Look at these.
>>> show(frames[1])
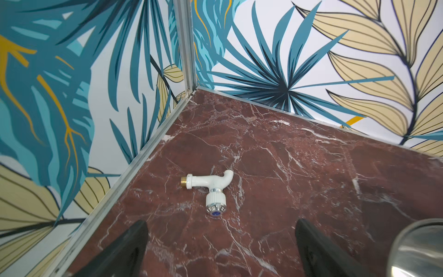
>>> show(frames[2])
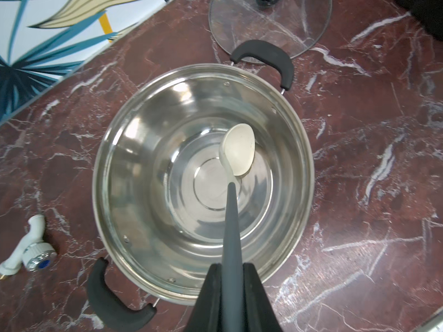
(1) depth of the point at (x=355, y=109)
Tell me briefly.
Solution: Maybe 31.1 centimeters.
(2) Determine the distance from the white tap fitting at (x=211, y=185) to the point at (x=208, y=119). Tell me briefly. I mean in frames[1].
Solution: Around 19.4 centimeters, point to point.
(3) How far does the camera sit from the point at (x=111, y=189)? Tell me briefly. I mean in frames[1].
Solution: Close to 34.2 centimeters.
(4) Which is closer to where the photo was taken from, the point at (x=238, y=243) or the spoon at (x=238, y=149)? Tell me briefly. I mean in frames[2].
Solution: The nearer one is the point at (x=238, y=243).
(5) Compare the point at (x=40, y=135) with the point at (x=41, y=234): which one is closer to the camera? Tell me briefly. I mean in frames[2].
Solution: Closer: the point at (x=41, y=234)
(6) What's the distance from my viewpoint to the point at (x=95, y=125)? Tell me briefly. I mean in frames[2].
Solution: About 40.1 centimeters.
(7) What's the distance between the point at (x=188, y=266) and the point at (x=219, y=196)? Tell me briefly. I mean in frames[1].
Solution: Somewhere around 11.1 centimeters.
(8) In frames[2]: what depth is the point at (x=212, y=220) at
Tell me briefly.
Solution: Roughly 31.8 centimeters.
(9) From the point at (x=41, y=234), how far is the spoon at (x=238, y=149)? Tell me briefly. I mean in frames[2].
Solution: That's roughly 39.0 centimeters.
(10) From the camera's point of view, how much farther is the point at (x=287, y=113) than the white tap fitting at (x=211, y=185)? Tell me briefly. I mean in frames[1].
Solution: 17.2 centimeters more distance.
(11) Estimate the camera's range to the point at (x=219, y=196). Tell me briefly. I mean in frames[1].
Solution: 28.0 centimeters or so.
